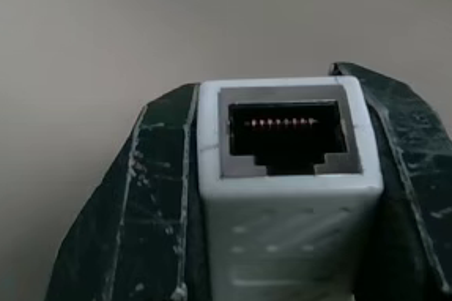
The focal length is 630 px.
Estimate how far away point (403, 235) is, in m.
0.062
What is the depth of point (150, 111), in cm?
7.8
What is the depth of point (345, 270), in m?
0.076
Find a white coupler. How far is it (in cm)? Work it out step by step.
Position in the image: (287, 194)
Endpoints: (203, 208), (376, 201)
Apparent size = sqrt((376 - 203)^2 + (208 - 201)^2) = 173 px
Actual size: about 1.9 cm
Distance from the camera = focal length * actual size / apparent size = 630 * 1.9 / 173 = 6.9 cm
